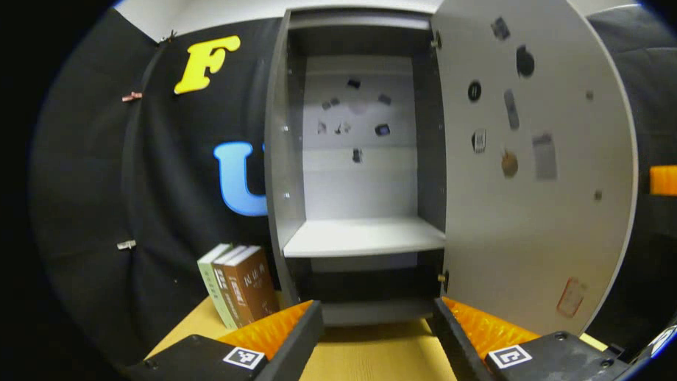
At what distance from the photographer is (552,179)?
16.3cm

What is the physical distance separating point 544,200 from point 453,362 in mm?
206

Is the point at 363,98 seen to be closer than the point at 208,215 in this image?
Yes

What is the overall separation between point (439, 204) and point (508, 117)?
1.082ft

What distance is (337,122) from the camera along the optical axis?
724 millimetres

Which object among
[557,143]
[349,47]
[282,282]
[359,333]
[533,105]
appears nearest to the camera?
[557,143]

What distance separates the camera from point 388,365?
0.387m

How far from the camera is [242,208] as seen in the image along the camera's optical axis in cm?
85.6

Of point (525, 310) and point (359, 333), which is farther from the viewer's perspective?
point (359, 333)

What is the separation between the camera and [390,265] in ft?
2.294

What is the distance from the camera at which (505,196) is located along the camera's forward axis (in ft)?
0.818

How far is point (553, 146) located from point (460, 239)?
271mm

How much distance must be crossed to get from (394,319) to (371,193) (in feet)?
1.409

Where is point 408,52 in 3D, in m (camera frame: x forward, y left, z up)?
(0.622, -0.206, 0.515)

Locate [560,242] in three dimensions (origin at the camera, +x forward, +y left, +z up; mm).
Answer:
(148, -213, -59)

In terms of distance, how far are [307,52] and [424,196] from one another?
64.5cm

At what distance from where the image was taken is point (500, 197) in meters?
0.261

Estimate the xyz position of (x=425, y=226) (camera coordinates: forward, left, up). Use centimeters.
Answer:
(57.3, -22.4, -10.8)

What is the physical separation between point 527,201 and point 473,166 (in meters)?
0.140

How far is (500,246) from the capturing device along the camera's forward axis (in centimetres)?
25.5

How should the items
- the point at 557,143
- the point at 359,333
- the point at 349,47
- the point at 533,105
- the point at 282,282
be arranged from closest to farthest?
1. the point at 557,143
2. the point at 533,105
3. the point at 282,282
4. the point at 359,333
5. the point at 349,47

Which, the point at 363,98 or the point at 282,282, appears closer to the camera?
the point at 282,282

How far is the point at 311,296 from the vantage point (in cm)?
55.2
